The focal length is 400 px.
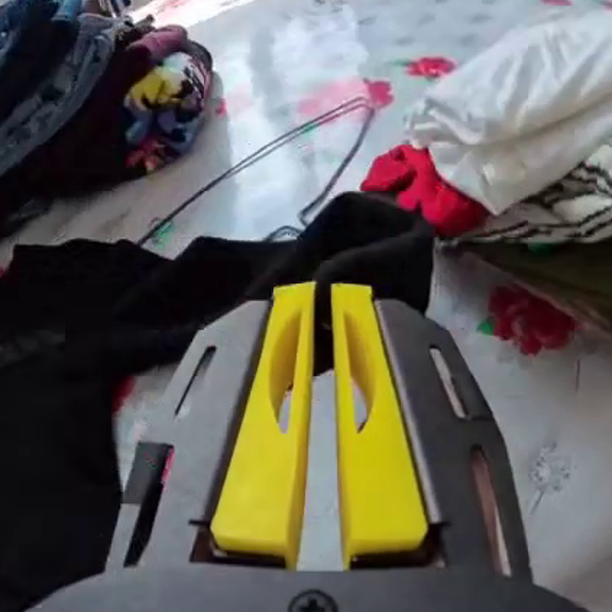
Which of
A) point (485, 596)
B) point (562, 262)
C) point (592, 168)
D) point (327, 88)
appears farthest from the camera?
point (327, 88)

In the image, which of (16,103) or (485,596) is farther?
(16,103)

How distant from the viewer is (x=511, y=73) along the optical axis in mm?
238

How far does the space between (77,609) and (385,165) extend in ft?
1.560

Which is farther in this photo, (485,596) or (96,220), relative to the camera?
(96,220)

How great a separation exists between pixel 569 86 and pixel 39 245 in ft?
2.258

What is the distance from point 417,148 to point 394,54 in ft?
1.286

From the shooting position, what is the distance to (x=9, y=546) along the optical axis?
0.315 metres

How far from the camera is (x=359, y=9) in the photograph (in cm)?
76.8

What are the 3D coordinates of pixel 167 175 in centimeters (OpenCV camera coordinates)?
(-21.2, -19.8, 57.6)

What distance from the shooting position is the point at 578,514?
255 millimetres

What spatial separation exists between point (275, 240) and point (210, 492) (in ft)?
1.319

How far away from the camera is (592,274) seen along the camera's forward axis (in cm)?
27.2

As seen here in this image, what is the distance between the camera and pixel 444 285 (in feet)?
1.266

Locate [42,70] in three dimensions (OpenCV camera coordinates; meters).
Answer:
(-0.370, -0.329, 0.438)

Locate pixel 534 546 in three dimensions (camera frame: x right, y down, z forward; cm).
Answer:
(17.6, 18.5, 25.2)

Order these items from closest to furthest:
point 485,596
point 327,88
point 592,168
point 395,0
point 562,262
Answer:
point 485,596
point 592,168
point 562,262
point 327,88
point 395,0

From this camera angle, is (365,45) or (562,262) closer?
(562,262)

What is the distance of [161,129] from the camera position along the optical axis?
54.4 cm

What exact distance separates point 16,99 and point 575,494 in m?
0.797

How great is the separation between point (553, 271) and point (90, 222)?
2.003ft

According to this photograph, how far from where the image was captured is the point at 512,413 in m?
0.311

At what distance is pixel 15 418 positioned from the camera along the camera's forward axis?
1.301 feet
